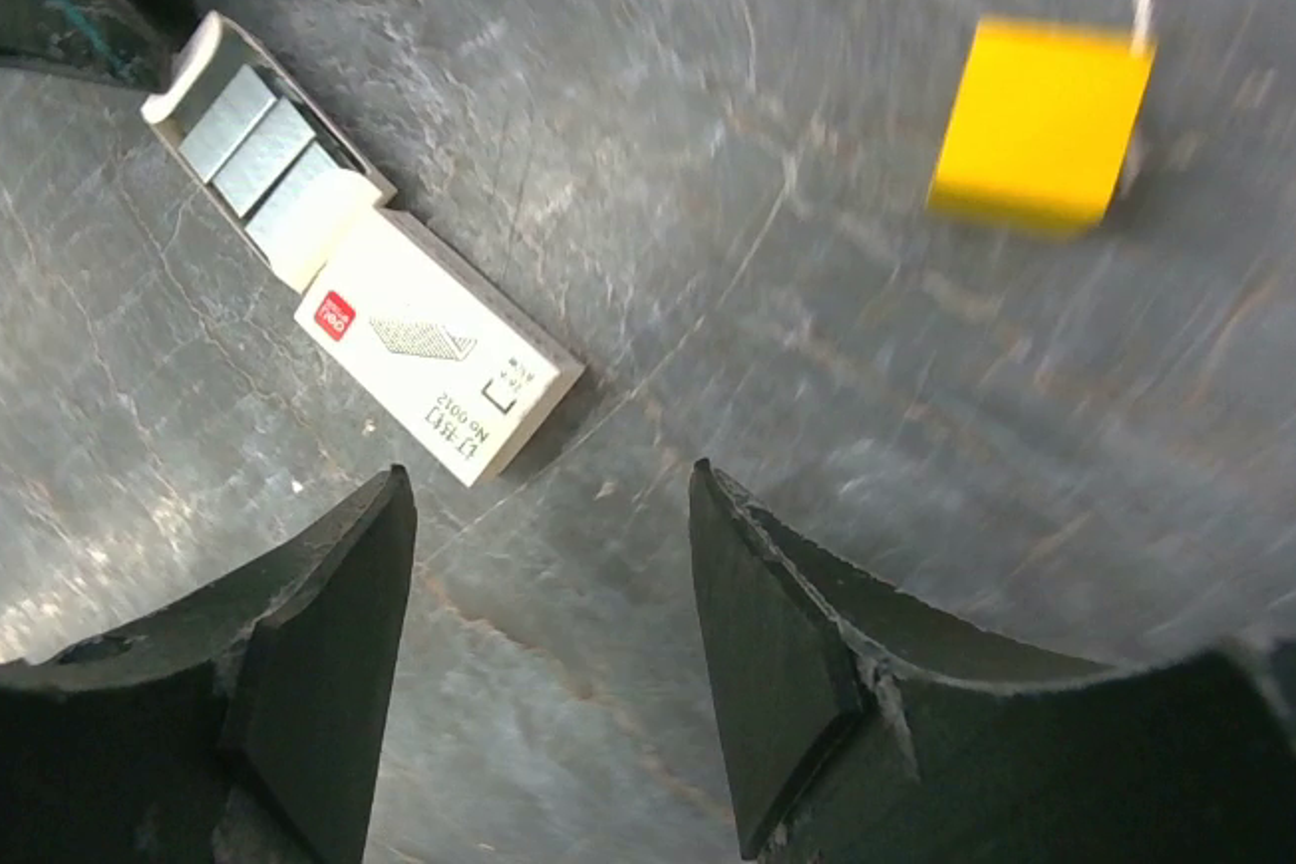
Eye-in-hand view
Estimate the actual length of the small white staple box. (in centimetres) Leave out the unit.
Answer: 5.6
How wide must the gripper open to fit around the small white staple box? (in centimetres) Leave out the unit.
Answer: 3.3
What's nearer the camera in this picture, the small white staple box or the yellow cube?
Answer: yellow cube
